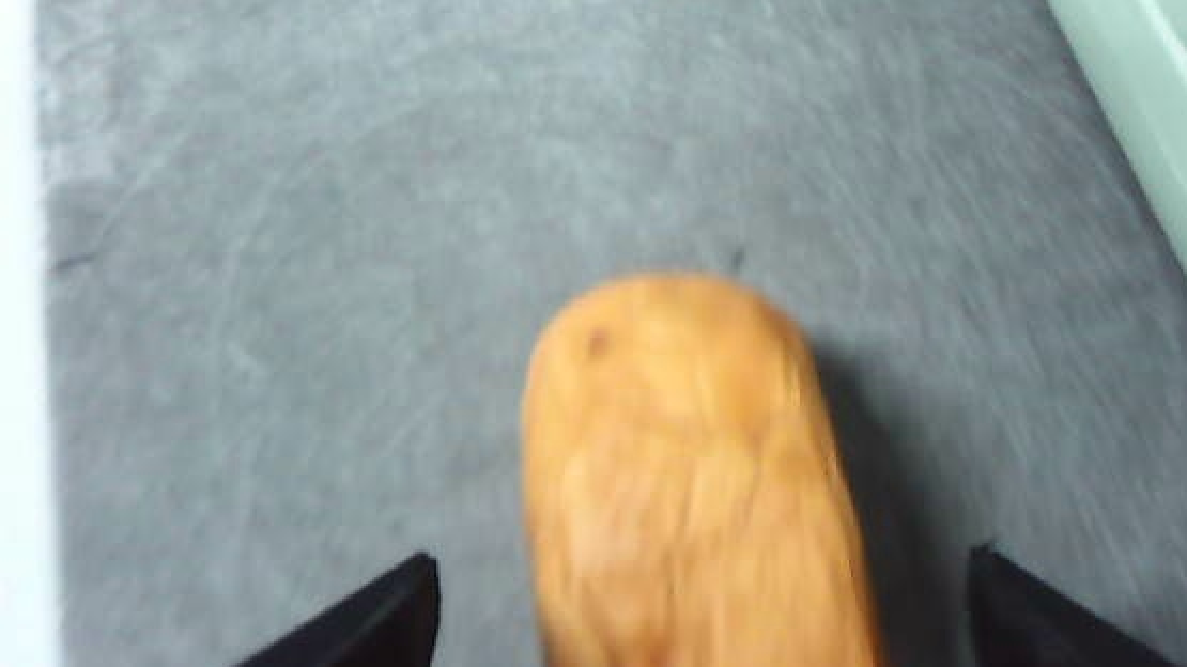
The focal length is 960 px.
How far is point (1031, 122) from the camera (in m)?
0.193
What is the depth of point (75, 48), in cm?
23.1
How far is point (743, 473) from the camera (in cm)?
12.8
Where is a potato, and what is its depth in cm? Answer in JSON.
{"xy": [706, 571], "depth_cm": 12.4}
